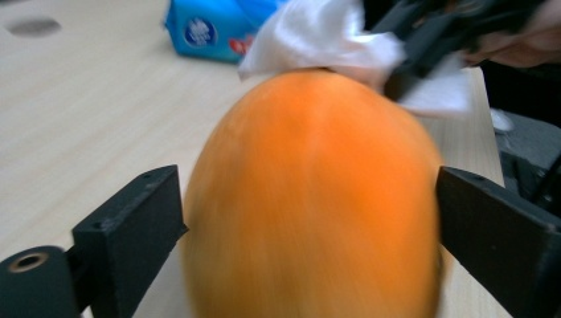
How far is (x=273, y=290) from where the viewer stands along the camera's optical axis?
3.29 inches

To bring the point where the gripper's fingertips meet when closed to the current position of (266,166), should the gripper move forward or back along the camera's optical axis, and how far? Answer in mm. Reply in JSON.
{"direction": "back", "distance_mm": 26}

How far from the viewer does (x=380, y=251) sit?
85 mm

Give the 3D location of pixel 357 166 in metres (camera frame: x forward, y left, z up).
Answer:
(0.093, -0.025, -0.002)

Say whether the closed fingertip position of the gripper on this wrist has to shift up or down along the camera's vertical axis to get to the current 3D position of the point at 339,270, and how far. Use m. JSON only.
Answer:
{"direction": "down", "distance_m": 0.025}

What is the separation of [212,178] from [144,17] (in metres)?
0.387

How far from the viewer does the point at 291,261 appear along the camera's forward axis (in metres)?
0.083

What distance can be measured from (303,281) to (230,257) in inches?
0.88

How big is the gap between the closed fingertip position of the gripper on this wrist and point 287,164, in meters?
0.023

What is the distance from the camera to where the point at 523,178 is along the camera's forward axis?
118.1 centimetres

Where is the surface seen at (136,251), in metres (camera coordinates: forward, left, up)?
(0.067, 0.033, -0.021)

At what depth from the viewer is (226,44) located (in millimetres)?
302

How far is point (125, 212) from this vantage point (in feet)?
0.207

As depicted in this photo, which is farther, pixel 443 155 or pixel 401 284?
pixel 443 155

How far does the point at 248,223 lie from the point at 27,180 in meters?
0.197

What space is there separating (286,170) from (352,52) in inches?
2.27

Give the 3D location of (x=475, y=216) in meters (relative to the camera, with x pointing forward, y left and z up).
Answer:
(0.077, -0.053, -0.015)

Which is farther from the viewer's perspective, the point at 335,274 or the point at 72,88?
the point at 72,88

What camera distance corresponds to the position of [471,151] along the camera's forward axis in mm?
264

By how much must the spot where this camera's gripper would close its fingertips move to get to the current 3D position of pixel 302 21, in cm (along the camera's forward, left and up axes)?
(1.0, 0.0, 6.6)

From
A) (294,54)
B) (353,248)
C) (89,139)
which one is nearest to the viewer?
(353,248)

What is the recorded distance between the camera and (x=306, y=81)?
0.364 ft

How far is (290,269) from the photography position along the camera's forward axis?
0.083m

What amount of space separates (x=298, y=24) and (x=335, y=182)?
0.075m

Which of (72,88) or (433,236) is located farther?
(72,88)

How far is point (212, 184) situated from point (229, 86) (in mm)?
220

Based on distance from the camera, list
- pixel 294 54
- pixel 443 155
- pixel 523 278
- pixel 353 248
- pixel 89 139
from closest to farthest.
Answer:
pixel 523 278
pixel 353 248
pixel 294 54
pixel 89 139
pixel 443 155
